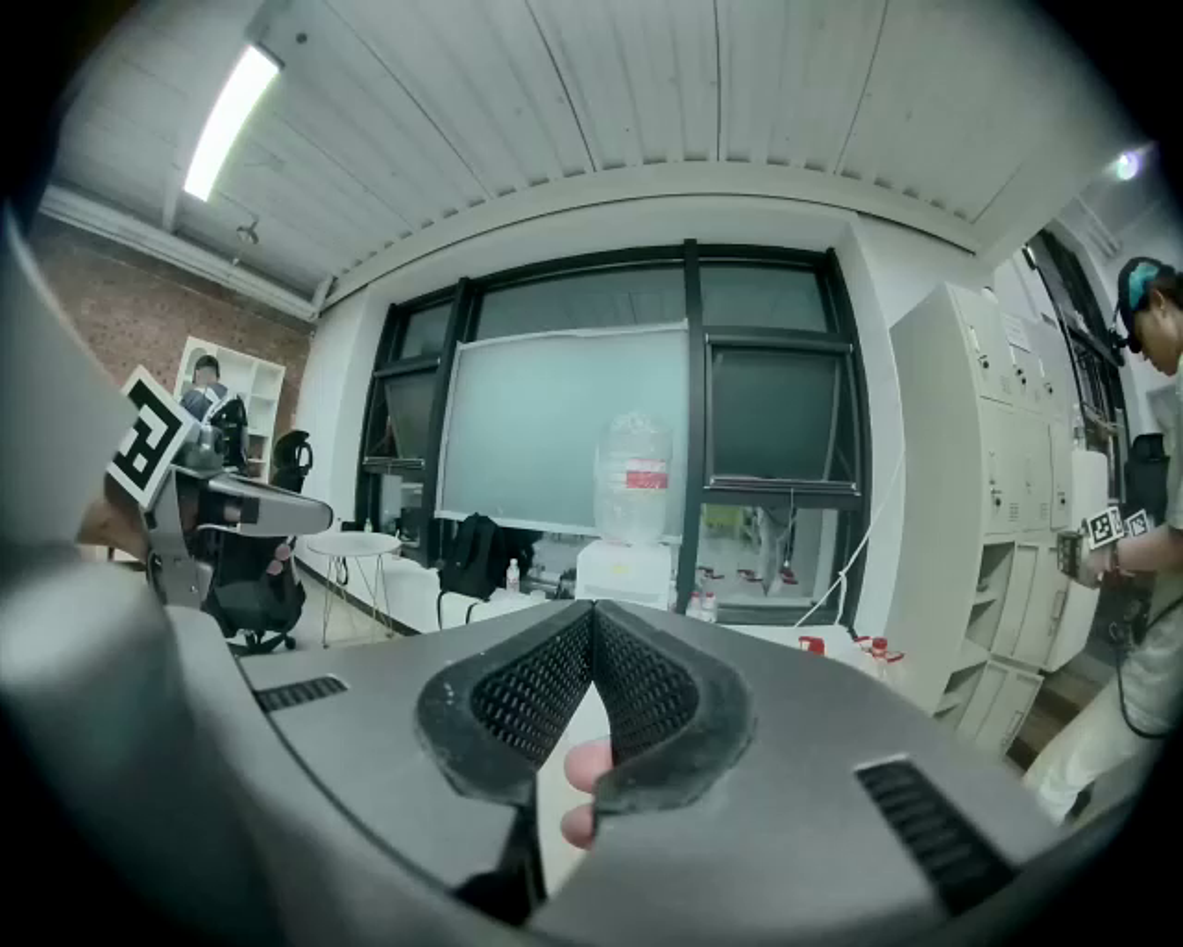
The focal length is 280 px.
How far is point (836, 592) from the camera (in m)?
1.188
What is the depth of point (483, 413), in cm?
179.4
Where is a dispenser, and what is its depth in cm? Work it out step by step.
Location: (625, 570)
Opposite edges: (578, 571), (672, 577)
Apparent span = √((672 − 578)² + (577 − 571)²) = 94 px
Real span ≈ 29.8 cm
Depth = focal length × real span ÷ apparent span = 280 × 29.8 ÷ 94 = 88.8 cm
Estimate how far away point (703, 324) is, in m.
1.390
